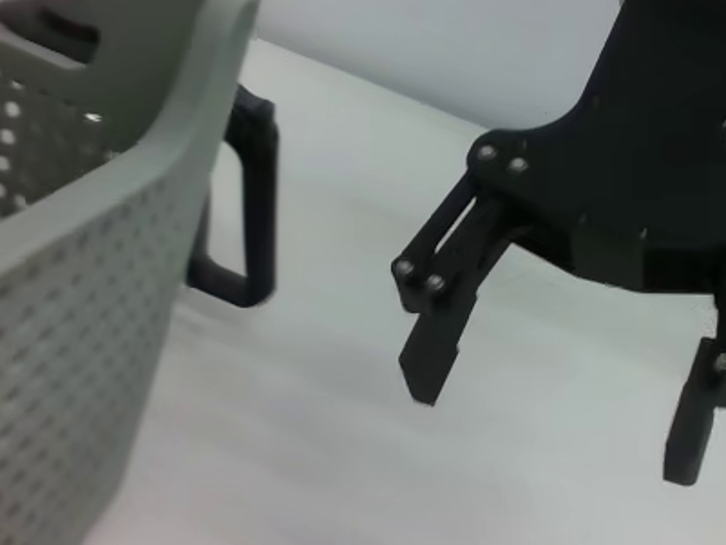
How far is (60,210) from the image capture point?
225 mm

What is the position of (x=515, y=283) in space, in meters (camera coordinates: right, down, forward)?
(0.088, 0.006, 0.636)

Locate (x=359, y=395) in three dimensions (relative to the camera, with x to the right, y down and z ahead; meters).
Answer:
(-0.002, 0.055, 0.488)

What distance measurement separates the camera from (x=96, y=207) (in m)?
0.232

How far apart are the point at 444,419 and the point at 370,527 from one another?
9.1cm

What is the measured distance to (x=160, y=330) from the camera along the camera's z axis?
1.126ft

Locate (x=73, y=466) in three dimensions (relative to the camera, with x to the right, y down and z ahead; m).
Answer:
(-0.079, 0.053, 0.308)

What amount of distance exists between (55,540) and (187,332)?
0.181m

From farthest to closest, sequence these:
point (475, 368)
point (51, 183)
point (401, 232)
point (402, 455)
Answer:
1. point (401, 232)
2. point (475, 368)
3. point (402, 455)
4. point (51, 183)

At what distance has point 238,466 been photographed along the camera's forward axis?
0.422m

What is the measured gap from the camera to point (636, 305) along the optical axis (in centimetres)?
65.9

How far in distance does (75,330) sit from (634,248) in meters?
0.154

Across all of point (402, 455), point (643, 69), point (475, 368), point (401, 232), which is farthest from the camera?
point (401, 232)

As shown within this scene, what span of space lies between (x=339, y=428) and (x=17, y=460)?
0.693 feet

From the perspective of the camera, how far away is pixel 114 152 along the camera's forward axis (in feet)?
1.219

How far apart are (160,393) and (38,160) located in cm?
11.3

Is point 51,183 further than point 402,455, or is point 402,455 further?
point 402,455

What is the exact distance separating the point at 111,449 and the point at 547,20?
23.70 inches

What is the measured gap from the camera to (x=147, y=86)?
14.15 inches

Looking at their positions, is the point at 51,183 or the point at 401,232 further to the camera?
the point at 401,232

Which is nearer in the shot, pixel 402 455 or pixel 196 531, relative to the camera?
pixel 196 531

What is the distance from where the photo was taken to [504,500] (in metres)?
0.451

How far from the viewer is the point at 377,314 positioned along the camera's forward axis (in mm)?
557
